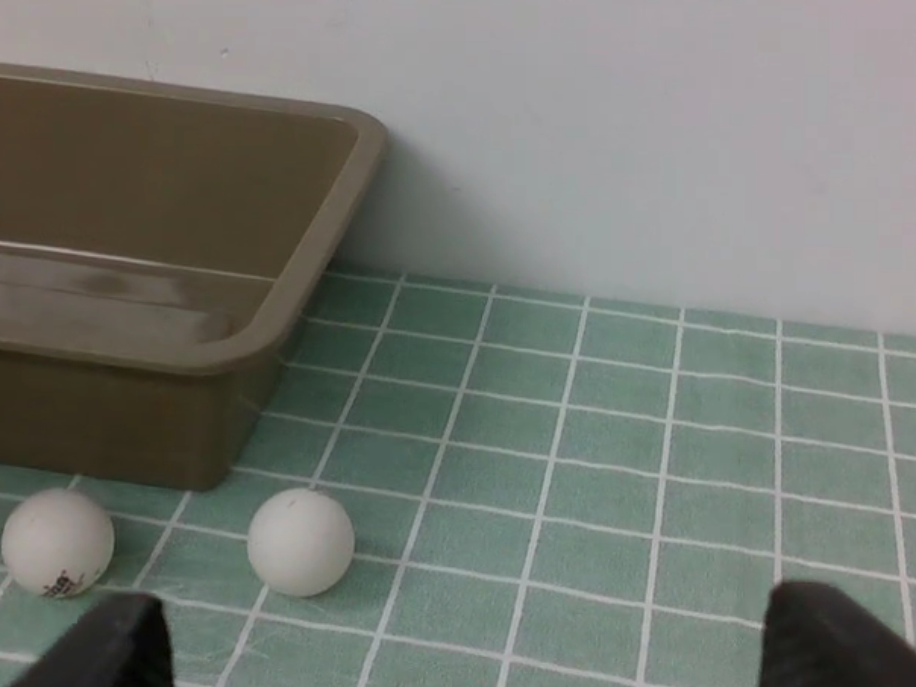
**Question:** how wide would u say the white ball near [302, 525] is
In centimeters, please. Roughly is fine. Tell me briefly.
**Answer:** Around 4 cm across.

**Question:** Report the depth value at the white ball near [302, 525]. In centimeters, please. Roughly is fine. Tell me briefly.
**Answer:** Maybe 51 cm.

